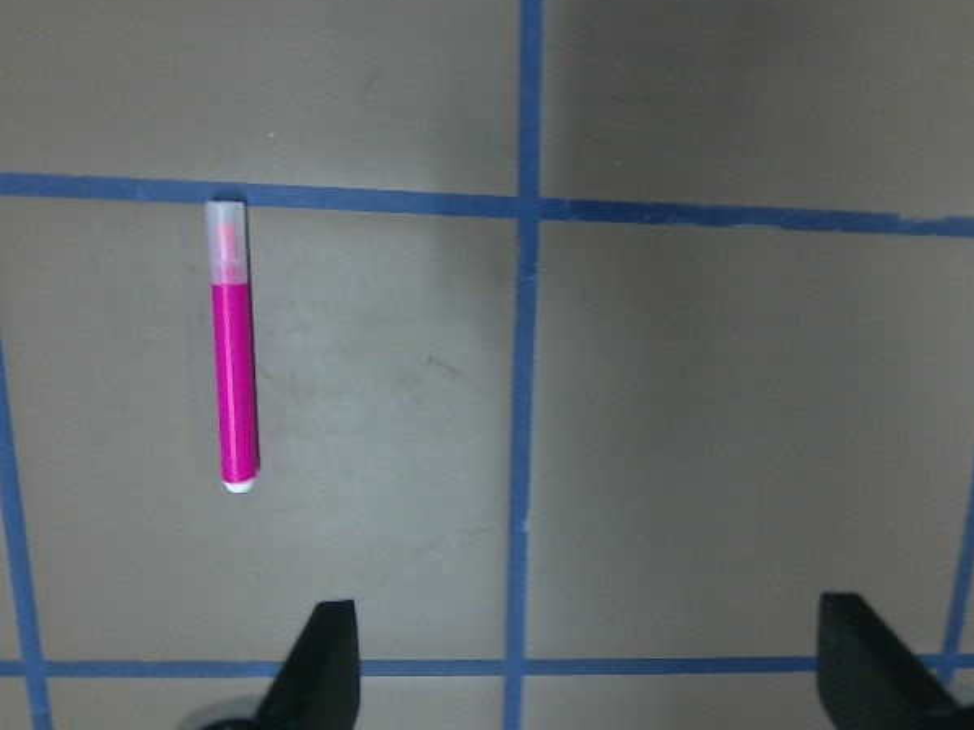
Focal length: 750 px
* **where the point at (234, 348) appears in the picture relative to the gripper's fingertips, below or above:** above
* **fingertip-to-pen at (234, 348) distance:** 23.1 centimeters
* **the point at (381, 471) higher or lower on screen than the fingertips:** higher
